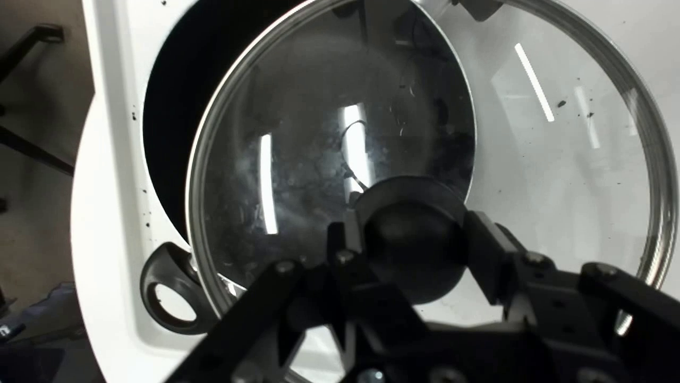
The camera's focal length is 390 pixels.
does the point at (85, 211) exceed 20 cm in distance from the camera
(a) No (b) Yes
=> (b)
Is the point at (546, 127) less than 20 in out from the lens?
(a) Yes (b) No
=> (a)
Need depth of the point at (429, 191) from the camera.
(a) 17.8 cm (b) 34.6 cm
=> (a)
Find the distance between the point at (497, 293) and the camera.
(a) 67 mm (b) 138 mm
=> (b)
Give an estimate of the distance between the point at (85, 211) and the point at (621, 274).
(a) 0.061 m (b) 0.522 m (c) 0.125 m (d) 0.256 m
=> (b)
